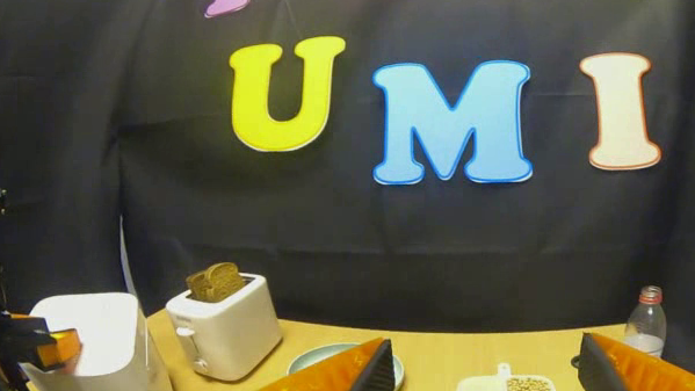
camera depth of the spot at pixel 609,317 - 25 inches
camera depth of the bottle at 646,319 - 14 inches
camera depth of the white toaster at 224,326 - 23 inches
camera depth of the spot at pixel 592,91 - 25 inches
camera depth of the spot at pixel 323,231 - 34 inches
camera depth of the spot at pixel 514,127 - 28 inches
